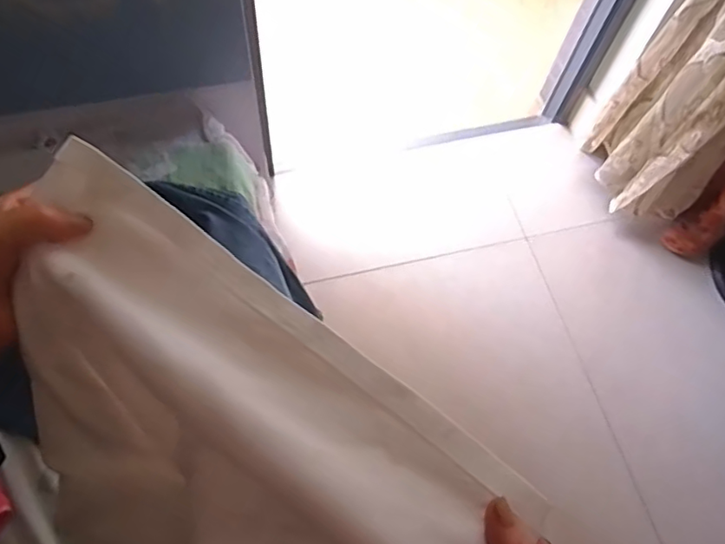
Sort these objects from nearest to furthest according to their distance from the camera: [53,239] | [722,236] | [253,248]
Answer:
1. [53,239]
2. [253,248]
3. [722,236]

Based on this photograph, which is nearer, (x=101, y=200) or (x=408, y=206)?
(x=101, y=200)

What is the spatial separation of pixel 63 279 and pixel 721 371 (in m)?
1.298

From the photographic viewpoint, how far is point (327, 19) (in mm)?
1728

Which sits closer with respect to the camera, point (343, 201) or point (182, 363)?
point (182, 363)

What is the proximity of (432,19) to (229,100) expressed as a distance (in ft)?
3.783

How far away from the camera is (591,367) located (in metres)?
1.235

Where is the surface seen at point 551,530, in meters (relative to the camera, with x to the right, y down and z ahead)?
(0.366, 0.505, 1.033)

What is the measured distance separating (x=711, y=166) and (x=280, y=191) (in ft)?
3.160

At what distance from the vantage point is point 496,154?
60.66 inches

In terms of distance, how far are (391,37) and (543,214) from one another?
0.769 metres

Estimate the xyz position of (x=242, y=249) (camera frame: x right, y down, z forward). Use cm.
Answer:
(-16.5, -2.8, 75.9)

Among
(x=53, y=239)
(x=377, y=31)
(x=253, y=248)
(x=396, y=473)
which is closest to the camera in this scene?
(x=396, y=473)

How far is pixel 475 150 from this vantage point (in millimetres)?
1565

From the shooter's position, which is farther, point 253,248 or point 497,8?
point 497,8

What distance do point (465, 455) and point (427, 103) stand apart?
150.5cm

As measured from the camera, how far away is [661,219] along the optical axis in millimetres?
1357

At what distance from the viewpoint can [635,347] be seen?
48.63 inches

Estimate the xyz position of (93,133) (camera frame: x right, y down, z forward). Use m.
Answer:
(-0.414, -0.208, 0.867)

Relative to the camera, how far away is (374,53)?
1737 millimetres

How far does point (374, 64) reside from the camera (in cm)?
171.6

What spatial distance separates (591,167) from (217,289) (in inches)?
51.45

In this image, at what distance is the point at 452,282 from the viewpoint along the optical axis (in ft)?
4.236
